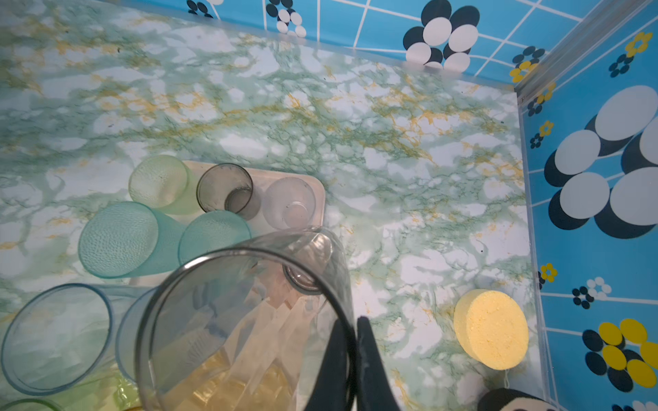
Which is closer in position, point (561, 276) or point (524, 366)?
point (524, 366)

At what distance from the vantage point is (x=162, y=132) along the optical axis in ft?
1.340

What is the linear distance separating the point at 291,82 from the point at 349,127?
149 mm

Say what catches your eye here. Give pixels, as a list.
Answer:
- grey tumbler (245, 320)

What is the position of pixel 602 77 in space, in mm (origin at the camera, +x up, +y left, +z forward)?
(204, -450, 406)

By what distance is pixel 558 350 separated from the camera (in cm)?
40.2

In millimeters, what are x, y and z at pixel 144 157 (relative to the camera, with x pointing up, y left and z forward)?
(68, 348, 394)

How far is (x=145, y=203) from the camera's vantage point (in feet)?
0.967

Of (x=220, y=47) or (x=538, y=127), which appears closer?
(x=220, y=47)

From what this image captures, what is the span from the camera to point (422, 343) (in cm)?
36.1

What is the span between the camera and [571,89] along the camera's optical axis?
45.8cm

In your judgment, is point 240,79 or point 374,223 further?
point 240,79

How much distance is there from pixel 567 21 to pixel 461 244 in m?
0.436

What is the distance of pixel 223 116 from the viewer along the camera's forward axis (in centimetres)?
43.0

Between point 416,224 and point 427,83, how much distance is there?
0.971 ft

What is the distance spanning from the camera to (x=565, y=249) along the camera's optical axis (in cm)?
41.9

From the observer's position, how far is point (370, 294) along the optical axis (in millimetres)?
372

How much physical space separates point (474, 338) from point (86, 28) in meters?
0.862
